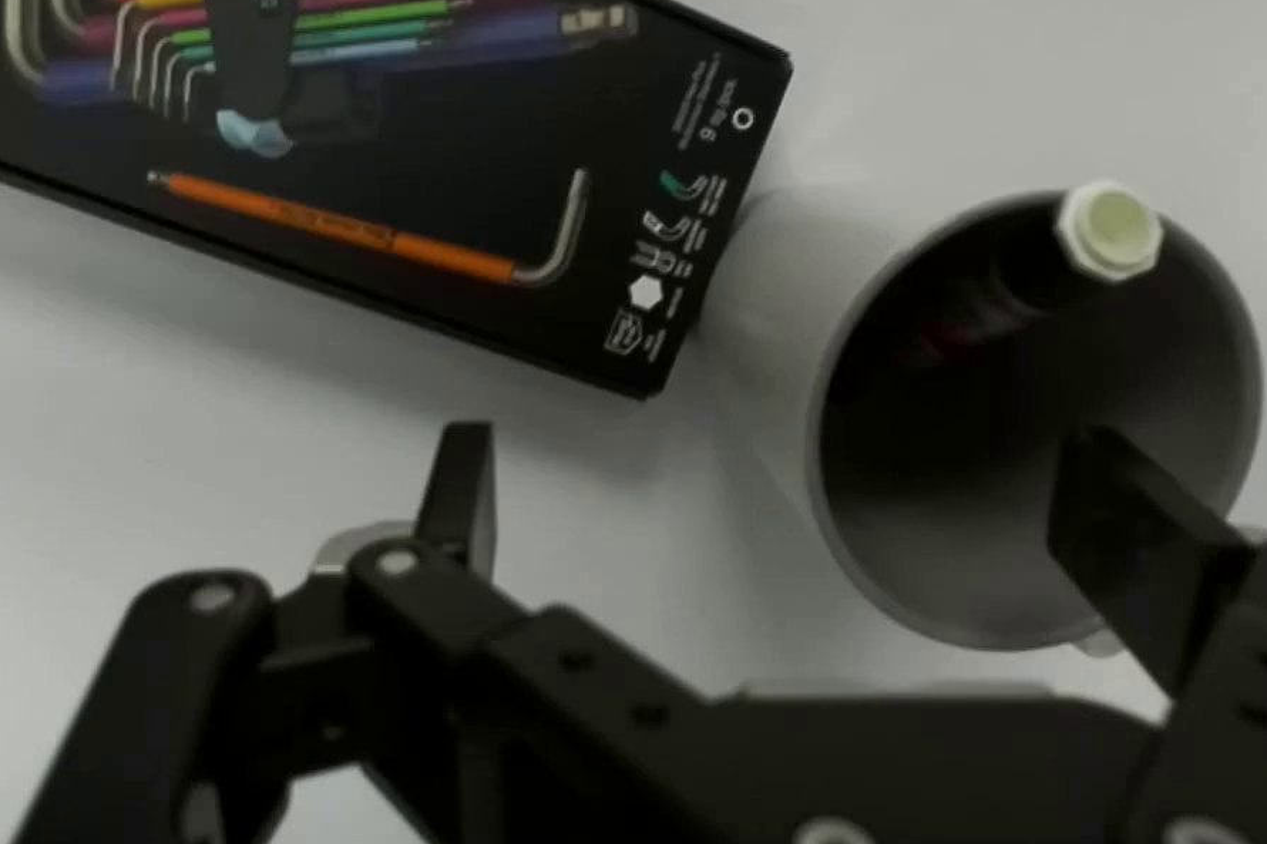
The true width of the marker is 0.6 inches.
From the look of it, the marker is 6.3 inches from the camera.
In terms of distance to the camera, between the black box and the mug the larger belongs to the black box.
